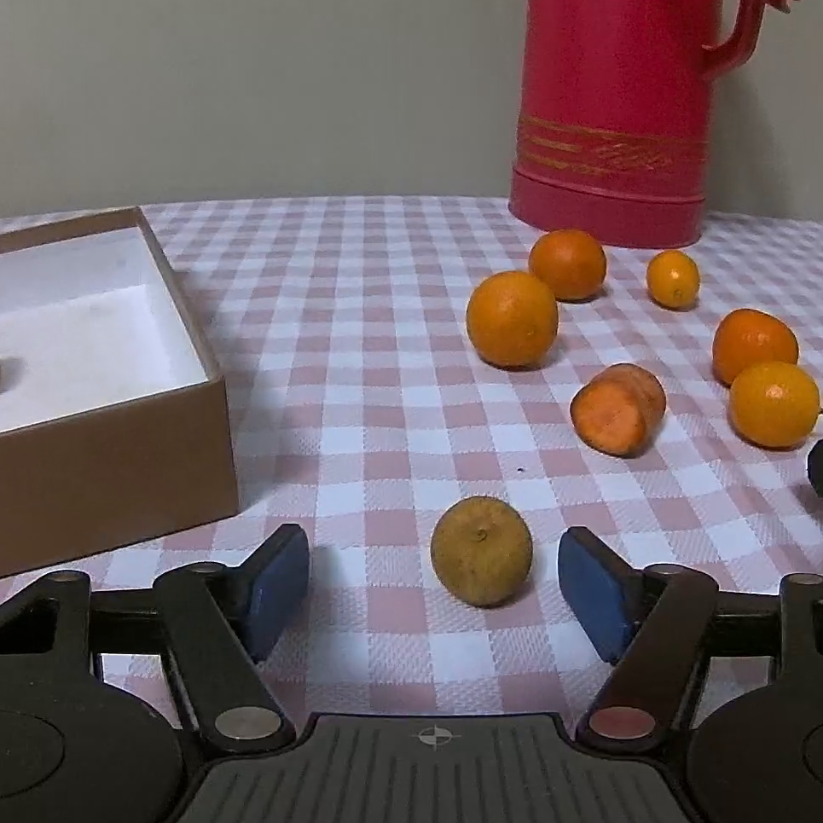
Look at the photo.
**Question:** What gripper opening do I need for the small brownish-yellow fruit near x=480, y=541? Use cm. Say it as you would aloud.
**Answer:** Three centimetres.

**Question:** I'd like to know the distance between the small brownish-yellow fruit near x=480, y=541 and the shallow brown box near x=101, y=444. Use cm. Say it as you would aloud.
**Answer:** Ten centimetres.

